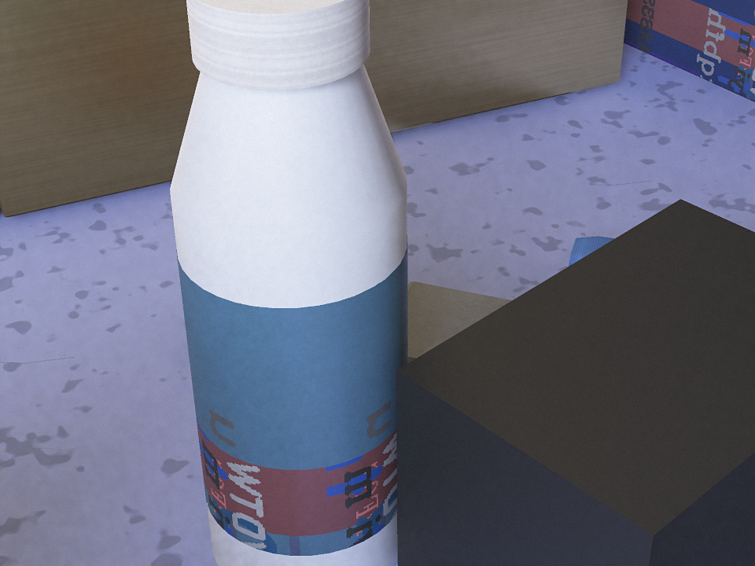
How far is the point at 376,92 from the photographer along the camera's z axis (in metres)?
0.420

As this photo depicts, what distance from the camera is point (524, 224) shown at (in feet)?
1.274

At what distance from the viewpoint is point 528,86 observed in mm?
444

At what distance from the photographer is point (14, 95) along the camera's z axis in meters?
0.371

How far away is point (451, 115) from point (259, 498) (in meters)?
0.213

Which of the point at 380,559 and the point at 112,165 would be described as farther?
the point at 112,165

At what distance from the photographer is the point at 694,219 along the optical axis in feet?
0.910

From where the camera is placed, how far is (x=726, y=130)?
435 mm

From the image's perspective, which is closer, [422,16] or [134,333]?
[134,333]

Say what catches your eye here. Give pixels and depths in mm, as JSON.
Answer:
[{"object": "bottle", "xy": [292, 283], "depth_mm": 223}]

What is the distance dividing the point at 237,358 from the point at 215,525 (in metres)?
0.051

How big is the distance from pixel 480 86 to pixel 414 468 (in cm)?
21.7

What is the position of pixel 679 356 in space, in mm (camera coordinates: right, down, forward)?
(55, 13, 239)

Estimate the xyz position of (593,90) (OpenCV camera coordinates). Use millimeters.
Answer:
(76, -68, 460)

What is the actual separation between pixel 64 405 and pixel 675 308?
0.504 feet

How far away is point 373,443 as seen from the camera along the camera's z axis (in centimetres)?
25.1

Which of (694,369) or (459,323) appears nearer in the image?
(694,369)

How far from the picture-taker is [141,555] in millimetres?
281
